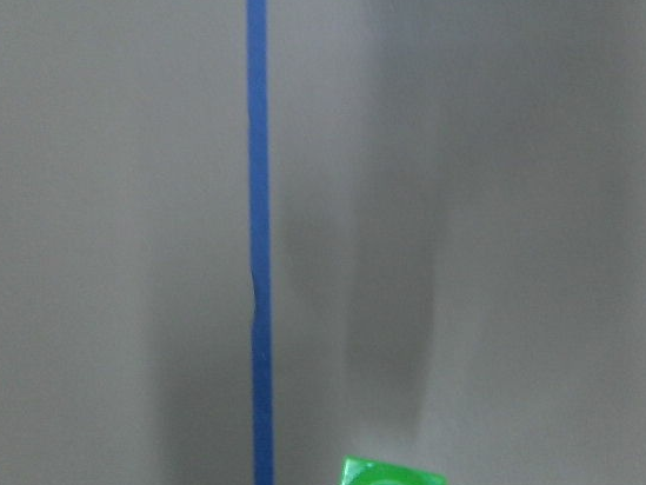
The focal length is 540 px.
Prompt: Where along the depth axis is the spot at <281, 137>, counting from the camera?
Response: About 26.6 centimetres.

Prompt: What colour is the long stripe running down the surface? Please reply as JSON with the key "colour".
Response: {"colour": "blue"}

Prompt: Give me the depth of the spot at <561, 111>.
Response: About 24.7 centimetres.

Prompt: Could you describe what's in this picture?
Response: A plain grey surface with a blue stripe running from top to bottom, and part of a bright green object peeking in at the bottom edge.

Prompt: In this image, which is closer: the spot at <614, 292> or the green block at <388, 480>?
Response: The green block at <388, 480>.

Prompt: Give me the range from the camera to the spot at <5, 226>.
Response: About 28.8 centimetres.

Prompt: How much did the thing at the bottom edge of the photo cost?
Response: I can't tell its price from a photo.

